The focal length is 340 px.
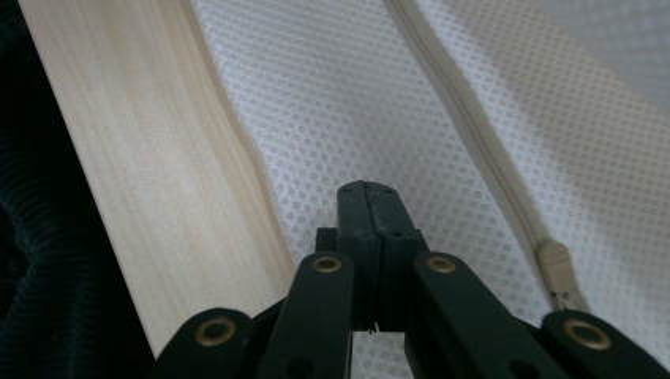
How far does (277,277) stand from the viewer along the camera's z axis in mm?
117

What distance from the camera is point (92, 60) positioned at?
13.3 centimetres

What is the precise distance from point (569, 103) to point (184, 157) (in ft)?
0.498

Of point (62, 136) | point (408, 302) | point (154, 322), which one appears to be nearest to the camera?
point (408, 302)

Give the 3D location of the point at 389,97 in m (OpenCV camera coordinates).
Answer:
(0.021, -0.035, 0.132)

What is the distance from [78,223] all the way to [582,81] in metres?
0.206

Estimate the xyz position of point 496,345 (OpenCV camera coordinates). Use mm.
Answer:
(22, 21, 46)

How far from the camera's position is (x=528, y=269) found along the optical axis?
10.2 cm

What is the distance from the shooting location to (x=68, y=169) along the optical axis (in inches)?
5.12

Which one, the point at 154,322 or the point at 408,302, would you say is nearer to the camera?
the point at 408,302

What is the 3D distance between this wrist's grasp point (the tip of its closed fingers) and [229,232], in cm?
4.7

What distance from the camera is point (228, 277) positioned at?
0.116 metres

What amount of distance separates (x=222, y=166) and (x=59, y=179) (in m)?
0.063

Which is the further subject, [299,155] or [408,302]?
[299,155]

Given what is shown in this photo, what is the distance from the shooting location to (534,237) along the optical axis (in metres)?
0.107

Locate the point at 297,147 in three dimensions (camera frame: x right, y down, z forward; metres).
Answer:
(-0.013, -0.015, 0.122)

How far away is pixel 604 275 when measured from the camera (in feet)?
0.398

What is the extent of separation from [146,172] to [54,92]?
5.0 cm

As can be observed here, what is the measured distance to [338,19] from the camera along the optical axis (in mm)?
143

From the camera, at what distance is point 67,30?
0.445ft

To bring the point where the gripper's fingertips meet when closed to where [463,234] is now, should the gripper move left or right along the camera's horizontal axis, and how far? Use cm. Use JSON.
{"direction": "right", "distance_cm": 3.2}

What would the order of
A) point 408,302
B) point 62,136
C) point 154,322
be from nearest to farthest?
point 408,302 < point 154,322 < point 62,136

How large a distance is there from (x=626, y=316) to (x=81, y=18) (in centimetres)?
23.4

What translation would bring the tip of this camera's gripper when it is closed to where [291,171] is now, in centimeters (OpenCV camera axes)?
(-2.4, -1.3, 0.8)

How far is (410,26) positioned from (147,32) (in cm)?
10.7

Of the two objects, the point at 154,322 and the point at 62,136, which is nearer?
the point at 154,322

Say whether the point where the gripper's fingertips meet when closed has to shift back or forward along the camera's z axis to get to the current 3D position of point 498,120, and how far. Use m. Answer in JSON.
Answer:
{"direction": "forward", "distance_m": 0.020}
